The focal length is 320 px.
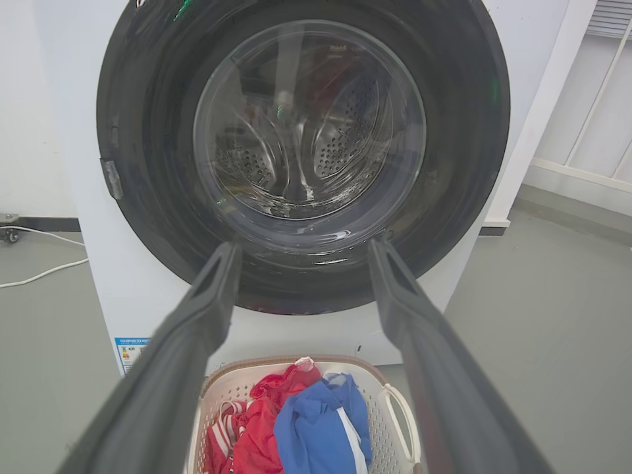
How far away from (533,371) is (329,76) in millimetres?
820

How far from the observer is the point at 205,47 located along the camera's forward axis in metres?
0.342

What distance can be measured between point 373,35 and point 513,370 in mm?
798

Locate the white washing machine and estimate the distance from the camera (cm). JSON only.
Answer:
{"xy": [150, 309], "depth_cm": 52.4}

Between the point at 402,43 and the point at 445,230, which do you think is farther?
the point at 445,230

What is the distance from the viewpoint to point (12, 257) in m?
0.921

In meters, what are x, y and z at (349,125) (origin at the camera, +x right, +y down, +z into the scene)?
(0.046, -0.157, 0.452)

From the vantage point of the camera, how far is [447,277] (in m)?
0.588

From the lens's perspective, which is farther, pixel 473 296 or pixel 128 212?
pixel 473 296

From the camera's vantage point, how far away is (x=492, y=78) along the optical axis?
35.8 cm

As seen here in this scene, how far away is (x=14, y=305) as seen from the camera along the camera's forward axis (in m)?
0.771

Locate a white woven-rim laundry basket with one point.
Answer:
(400, 422)

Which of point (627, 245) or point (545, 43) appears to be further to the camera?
point (627, 245)

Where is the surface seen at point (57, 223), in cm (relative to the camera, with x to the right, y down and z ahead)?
(-83.6, -4.4, 103.6)

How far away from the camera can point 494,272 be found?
44.21 inches

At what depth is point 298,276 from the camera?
1.632 ft

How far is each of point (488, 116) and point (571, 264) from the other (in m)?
1.154

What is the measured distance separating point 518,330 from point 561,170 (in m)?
1.167

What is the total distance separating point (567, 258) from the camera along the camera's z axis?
1251 millimetres
